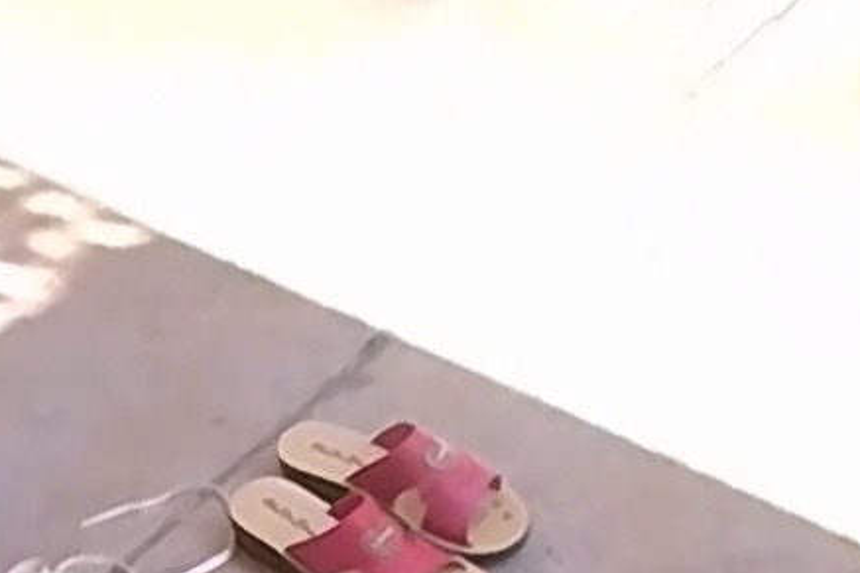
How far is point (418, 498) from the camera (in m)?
1.071
